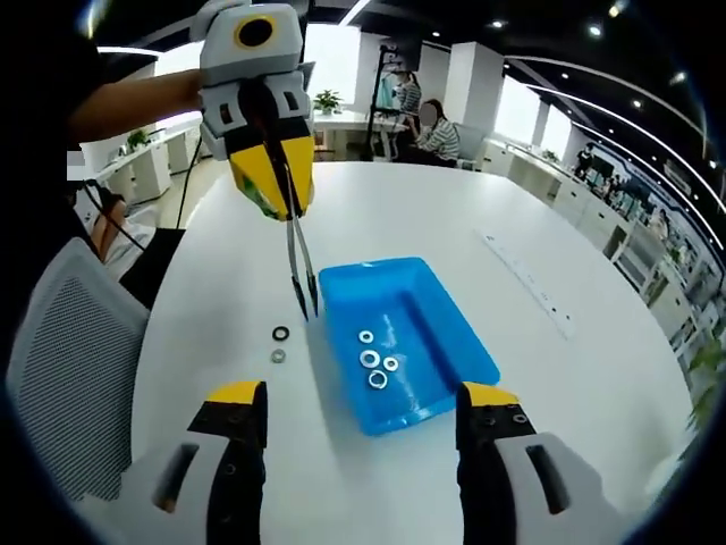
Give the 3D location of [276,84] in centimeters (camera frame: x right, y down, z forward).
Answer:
(-6.6, -14.4, 12.7)

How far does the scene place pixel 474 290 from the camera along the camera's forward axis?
0.324m

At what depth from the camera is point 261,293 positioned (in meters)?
0.280

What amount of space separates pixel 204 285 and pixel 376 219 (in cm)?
31.6

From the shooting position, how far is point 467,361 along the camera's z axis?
0.203 meters

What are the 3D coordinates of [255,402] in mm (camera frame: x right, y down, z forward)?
(-63, 73, 116)

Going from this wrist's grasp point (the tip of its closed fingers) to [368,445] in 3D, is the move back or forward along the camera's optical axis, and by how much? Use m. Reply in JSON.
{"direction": "forward", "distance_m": 0.041}

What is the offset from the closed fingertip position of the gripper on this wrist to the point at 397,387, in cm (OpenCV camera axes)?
(2.7, 4.1, 8.2)

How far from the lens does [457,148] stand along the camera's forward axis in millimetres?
1891

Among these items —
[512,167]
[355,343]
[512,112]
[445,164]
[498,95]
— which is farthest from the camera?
[512,112]

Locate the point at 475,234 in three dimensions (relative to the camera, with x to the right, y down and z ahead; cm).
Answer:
(22.9, -8.9, 44.8)

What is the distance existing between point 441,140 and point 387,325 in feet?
6.999

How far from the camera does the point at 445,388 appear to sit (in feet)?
0.685

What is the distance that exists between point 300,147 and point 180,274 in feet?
0.979

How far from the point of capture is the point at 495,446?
77mm

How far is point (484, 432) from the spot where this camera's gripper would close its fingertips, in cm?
6.8

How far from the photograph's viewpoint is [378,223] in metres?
0.433

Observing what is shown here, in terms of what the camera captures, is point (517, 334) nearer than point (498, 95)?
Yes

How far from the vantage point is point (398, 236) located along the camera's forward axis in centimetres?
40.6

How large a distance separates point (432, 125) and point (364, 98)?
88.99 inches

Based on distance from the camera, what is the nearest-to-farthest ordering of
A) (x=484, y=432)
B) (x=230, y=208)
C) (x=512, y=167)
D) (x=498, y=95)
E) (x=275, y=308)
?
(x=484, y=432) < (x=275, y=308) < (x=230, y=208) < (x=512, y=167) < (x=498, y=95)

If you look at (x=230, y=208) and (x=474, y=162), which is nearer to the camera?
(x=230, y=208)

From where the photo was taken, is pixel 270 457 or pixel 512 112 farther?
pixel 512 112

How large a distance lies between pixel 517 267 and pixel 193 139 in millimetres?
4521

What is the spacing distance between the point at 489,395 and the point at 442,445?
88 millimetres

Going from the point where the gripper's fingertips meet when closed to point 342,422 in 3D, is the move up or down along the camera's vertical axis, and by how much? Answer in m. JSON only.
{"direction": "down", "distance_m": 0.064}

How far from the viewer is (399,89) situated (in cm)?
147.9
